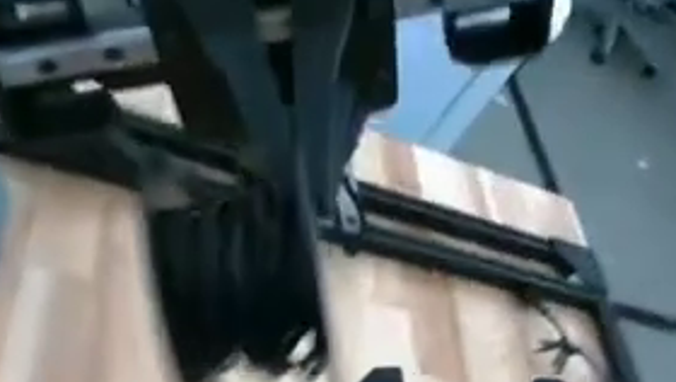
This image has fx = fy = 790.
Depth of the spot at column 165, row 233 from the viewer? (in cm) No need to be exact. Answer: 16 centimeters
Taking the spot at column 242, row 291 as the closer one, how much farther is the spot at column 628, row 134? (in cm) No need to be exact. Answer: 297 centimeters
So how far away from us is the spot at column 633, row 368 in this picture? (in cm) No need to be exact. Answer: 73 centimeters
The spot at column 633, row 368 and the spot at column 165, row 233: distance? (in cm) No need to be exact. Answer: 67 centimeters
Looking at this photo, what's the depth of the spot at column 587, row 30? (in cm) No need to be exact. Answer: 370 centimeters
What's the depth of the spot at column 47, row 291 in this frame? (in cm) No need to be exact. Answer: 54 centimeters
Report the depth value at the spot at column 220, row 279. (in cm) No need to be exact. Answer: 16 centimeters
